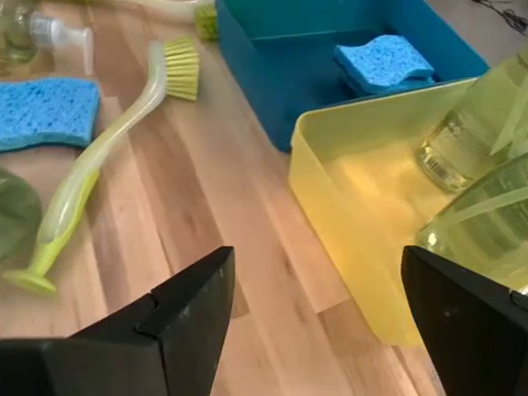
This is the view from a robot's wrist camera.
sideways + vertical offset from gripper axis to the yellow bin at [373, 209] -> right: 2.6 inches, then down: 2.8 inches
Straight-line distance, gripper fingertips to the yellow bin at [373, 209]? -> 9.1 inches
